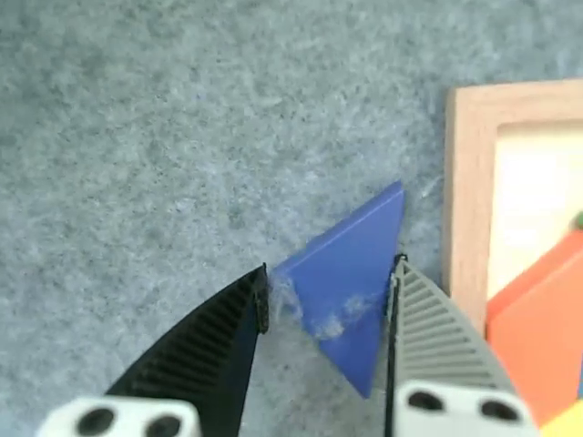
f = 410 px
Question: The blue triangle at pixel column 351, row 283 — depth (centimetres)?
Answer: Approximately 11.7 centimetres.

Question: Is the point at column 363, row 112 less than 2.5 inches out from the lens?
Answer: No

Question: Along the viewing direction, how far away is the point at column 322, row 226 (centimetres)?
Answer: 12.1 centimetres, roughly.

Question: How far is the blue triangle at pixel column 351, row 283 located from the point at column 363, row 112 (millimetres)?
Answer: Around 47 millimetres.

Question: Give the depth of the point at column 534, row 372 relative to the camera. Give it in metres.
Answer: 0.119 metres or so.

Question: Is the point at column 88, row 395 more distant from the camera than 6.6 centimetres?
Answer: Yes

